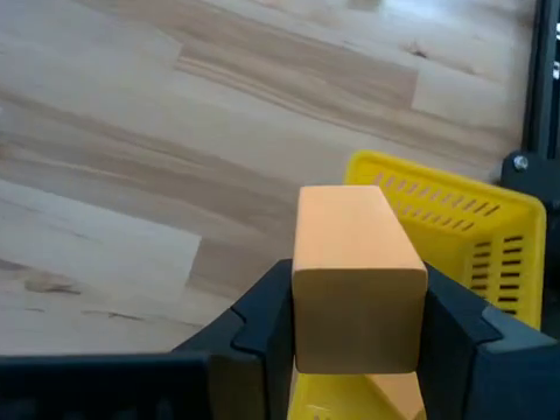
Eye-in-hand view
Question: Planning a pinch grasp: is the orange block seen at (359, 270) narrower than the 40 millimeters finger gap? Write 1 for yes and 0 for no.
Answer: 1

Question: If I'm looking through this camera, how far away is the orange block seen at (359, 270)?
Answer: The orange block seen at (359, 270) sits about 85 millimeters away.

